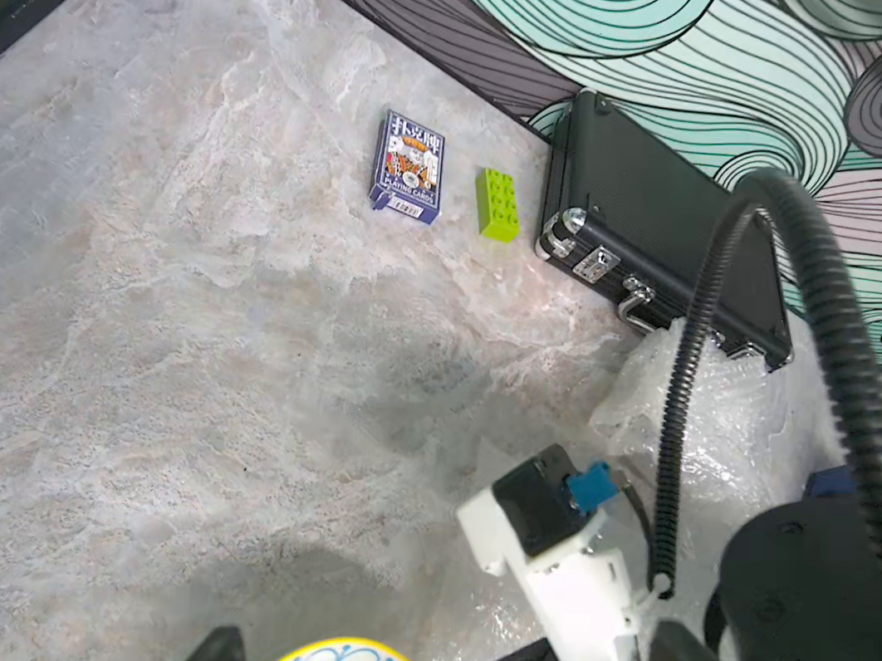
Along the gripper's pointing direction, the blue box at pixel 410,157 lies ahead of the fingertips by 43.7 centimetres.
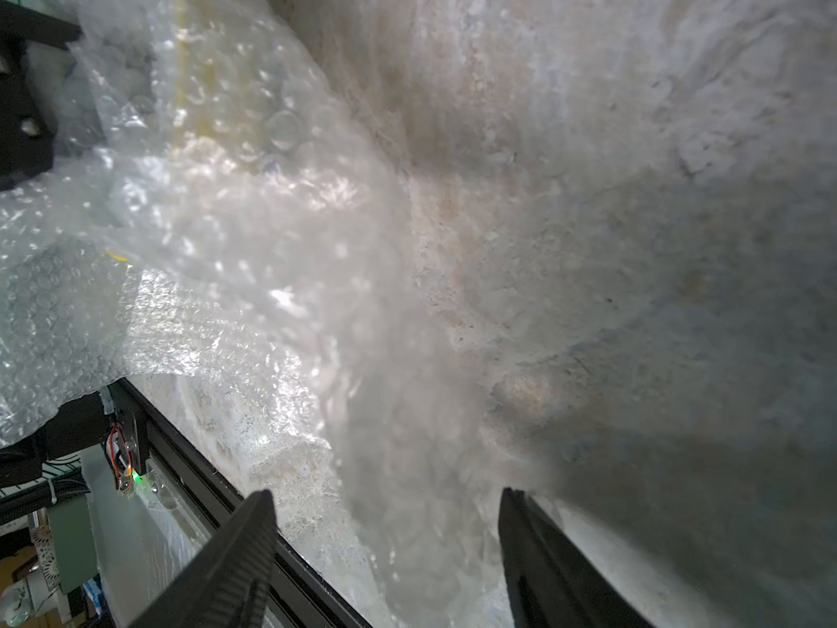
Along the gripper's pointing direction, the bubble wrap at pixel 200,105 lies ahead of the fingertips by 4.8 centimetres.
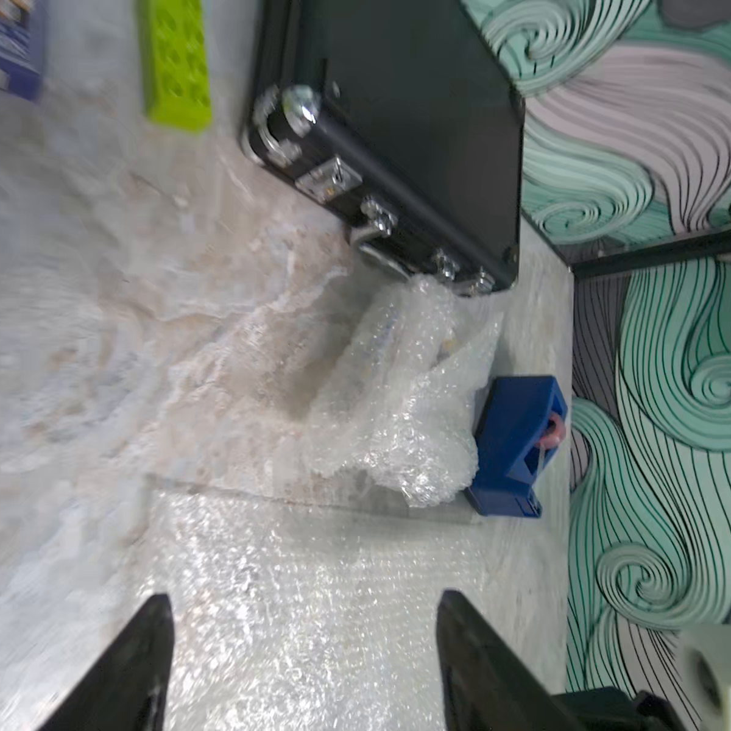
Along the gripper's pointing direction, the bubble wrap at pixel 395,397 lies ahead of the fingertips by 16.9 centimetres.
